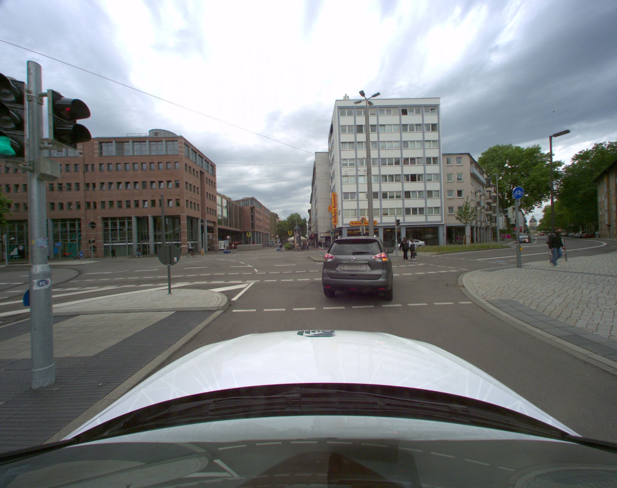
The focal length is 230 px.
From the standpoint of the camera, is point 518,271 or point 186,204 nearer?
point 518,271

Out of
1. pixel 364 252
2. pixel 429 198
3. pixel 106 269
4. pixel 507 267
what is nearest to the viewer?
pixel 364 252

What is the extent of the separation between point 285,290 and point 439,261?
12.1 m

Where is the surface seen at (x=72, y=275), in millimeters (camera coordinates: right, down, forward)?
(-14800, 2011, 14204)

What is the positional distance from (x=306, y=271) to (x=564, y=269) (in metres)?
11.5

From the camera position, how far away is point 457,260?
15616 mm

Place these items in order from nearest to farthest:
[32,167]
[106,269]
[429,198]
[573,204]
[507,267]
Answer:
[32,167]
[507,267]
[106,269]
[429,198]
[573,204]

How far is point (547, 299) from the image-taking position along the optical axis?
5.55m

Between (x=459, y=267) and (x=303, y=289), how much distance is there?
980 centimetres

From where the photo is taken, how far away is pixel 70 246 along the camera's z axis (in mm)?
39276

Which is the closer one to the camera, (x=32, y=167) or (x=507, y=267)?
(x=32, y=167)

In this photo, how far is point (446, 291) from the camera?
6.95 meters

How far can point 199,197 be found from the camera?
45397 millimetres

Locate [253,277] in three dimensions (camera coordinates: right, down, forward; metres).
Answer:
(-2.63, 1.54, 10.24)

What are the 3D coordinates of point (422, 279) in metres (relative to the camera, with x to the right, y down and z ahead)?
(4.30, 1.42, 9.04)

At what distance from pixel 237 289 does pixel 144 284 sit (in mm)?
4747

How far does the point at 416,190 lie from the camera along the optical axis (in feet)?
128

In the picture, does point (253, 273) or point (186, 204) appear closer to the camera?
point (253, 273)

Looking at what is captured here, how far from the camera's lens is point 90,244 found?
1410 inches

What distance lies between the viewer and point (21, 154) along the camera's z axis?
7.87 feet

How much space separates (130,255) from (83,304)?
4257 cm

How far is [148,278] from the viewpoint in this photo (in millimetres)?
11094

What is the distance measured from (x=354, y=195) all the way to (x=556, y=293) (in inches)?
1477
